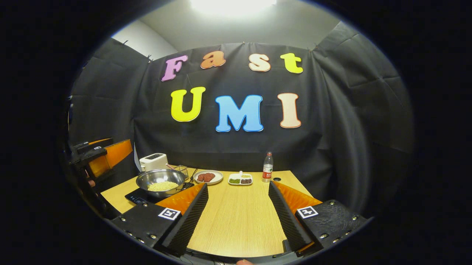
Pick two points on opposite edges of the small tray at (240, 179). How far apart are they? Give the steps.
Real size: about 16.7 cm
Edges: (228, 177), (253, 178)
Size in the image = sqrt((253 - 228)^2 + (178 - 177)^2) = 25 px
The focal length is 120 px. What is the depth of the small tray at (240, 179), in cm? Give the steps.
Depth = focal length * real size / size in the image = 120 * 16.7 / 25 = 80.2 cm
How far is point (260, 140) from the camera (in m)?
0.890
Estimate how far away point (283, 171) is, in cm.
87.2
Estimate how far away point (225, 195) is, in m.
0.570
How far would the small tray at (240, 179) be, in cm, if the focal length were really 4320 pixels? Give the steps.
Depth = focal length * real size / size in the image = 4320 * 16.7 / 25 = 2885.8 cm
